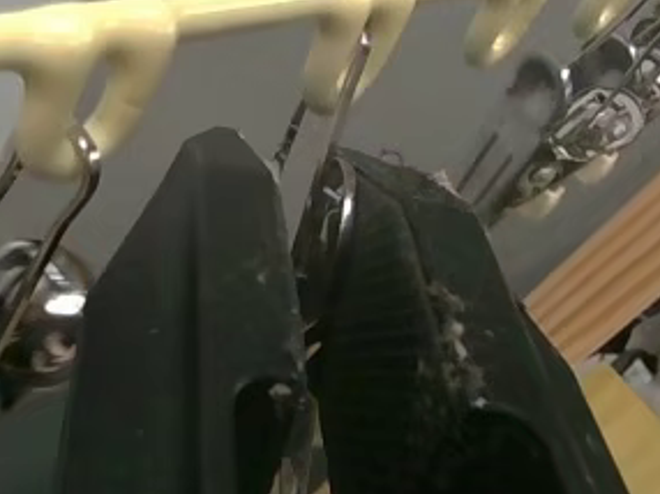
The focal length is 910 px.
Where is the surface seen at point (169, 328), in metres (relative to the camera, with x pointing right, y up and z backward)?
(-0.012, -0.006, -0.067)

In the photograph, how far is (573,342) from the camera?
1.907 ft

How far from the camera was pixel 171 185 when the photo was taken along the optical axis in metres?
0.082

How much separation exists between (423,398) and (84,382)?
2.6 centimetres

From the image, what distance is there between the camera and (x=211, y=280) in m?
0.069

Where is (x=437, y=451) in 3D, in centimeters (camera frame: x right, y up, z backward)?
(0.7, -1.4, -6.9)

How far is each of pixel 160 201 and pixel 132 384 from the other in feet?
0.069

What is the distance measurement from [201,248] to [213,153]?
0.015 m

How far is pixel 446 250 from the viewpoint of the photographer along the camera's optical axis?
0.260 feet

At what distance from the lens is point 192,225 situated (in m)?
0.075

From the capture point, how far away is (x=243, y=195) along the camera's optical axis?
3.11 inches

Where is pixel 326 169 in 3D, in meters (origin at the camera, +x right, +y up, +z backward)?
(-0.001, 0.008, -0.095)

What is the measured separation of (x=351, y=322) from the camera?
82mm

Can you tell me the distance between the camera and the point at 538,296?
1.924 feet

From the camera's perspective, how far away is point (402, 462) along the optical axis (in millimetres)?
71

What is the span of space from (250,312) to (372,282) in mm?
16
